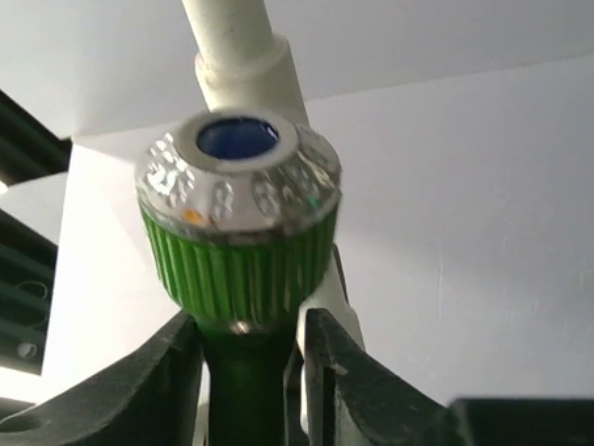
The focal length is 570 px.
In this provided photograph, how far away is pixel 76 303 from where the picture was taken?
894 mm

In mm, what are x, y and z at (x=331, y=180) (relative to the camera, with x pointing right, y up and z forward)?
(6, 8, 103)

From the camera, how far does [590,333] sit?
67.9cm

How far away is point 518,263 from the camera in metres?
0.733

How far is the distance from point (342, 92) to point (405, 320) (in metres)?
0.372

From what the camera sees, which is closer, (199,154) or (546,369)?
(199,154)

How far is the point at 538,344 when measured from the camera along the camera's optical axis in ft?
2.263

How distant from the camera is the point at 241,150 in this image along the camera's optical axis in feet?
0.337

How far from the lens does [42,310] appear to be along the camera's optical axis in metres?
2.575

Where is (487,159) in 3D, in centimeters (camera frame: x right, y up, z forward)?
(26.2, 8.7, 79.6)

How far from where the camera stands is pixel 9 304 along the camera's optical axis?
244.9 cm

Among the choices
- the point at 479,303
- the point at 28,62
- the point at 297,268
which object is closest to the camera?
the point at 297,268

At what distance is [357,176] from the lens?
2.742 ft

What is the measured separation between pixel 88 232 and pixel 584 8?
79.5 centimetres

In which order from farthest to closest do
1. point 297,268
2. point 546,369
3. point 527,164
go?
point 527,164, point 546,369, point 297,268

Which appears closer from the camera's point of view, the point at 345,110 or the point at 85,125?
the point at 345,110

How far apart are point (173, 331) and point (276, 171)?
0.047 metres

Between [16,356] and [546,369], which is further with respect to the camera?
[16,356]

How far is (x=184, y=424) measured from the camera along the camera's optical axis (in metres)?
0.122

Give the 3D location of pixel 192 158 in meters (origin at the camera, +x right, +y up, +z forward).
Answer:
(-0.018, 0.011, 0.098)

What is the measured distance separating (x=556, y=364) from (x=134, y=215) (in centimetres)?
65.9

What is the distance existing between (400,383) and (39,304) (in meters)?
2.765

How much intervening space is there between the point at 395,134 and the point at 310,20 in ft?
0.677
